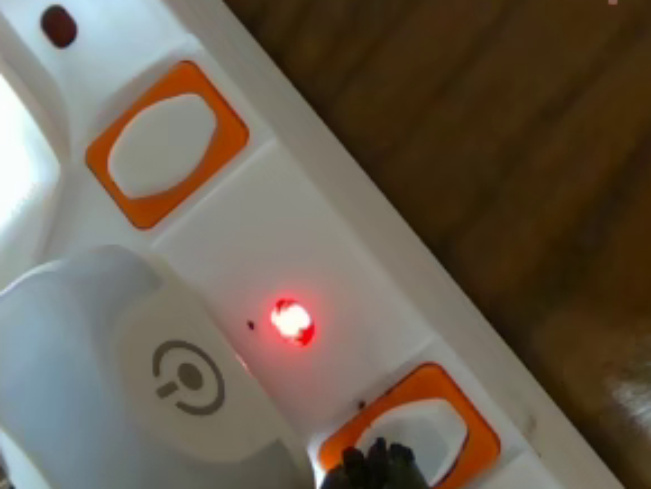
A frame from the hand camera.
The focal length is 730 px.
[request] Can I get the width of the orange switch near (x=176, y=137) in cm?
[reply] ~1.5 cm
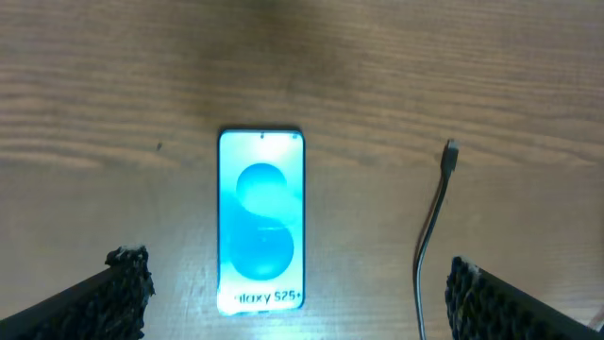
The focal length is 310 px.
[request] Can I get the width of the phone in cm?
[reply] ~7.4 cm
